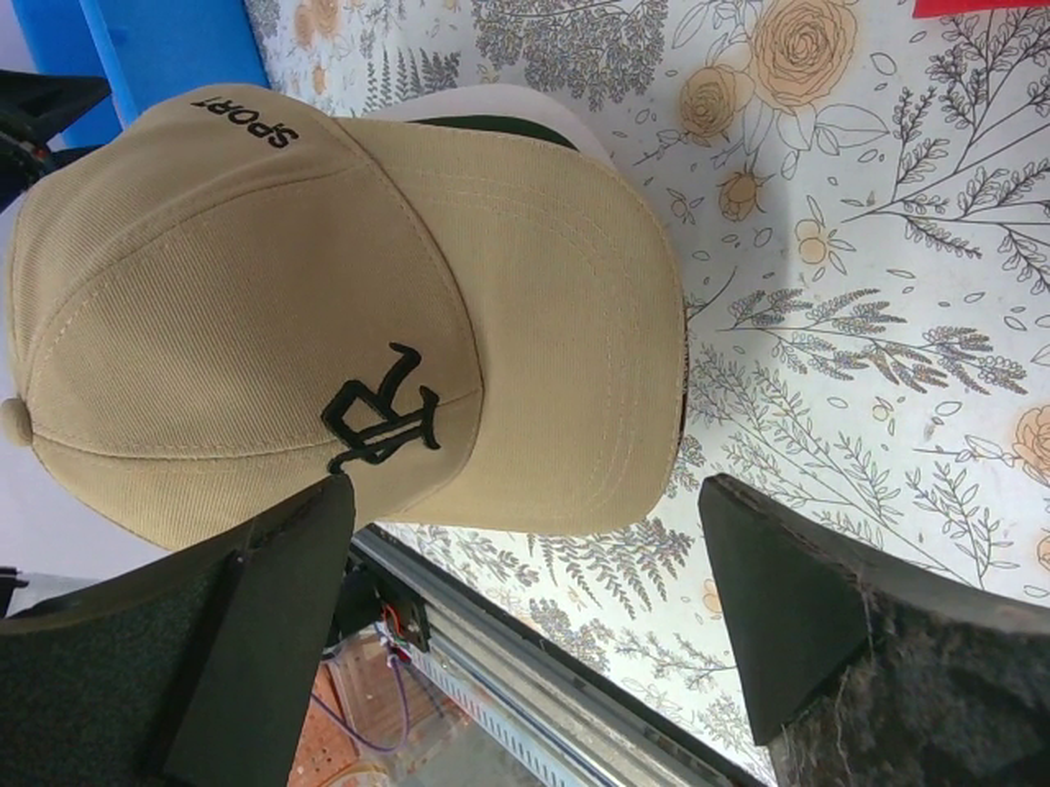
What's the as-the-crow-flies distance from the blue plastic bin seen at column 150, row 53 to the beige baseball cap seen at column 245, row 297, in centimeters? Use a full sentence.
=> Going straight from the blue plastic bin seen at column 150, row 53 to the beige baseball cap seen at column 245, row 297 covers 42.2 centimetres.
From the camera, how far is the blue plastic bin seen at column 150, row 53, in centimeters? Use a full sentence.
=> The distance from the camera to the blue plastic bin seen at column 150, row 53 is 48.2 centimetres.
